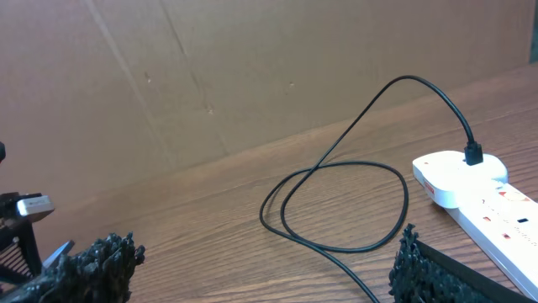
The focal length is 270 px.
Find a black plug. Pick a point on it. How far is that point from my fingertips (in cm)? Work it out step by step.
Where the fingertips would meet: at (265, 250), depth ≈ 9.5 cm
Black plug: at (473, 150), depth ≈ 26.8 cm
Ahead = object depth - fingertip depth = 26.8 - 9.5 = 17.3 cm
Right of the fingertips ≈ 20.5 cm
Down from the fingertips ≈ -3.5 cm
Distance = sqrt(ahead^2 + right^2 + down^2) = sqrt(17.3^2 + 20.5^2 + (-3.5)^2) = 27.1 cm
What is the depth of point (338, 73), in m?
0.570
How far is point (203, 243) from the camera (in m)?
0.403
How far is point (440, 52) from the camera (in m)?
0.544
